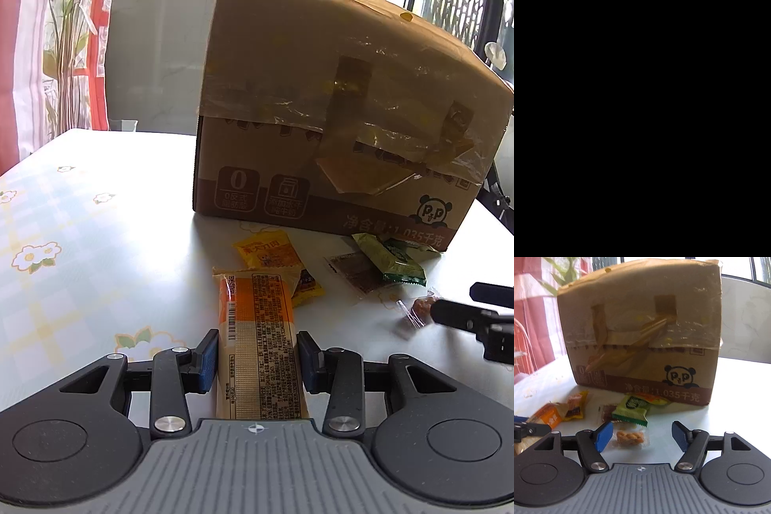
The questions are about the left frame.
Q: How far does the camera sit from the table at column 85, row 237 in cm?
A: 22.1 cm
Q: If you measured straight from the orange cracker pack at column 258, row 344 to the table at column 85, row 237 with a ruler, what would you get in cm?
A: 18.0 cm
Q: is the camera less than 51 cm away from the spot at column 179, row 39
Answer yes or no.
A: No
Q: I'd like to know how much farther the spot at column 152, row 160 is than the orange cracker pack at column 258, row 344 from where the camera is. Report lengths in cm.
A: 22.9 cm
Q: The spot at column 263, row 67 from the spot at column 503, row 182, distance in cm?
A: 189.7 cm
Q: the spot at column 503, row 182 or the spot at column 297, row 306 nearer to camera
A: The spot at column 297, row 306
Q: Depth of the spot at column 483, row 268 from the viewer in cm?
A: 30.4 cm
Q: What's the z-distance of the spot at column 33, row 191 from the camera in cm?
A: 26.6 cm
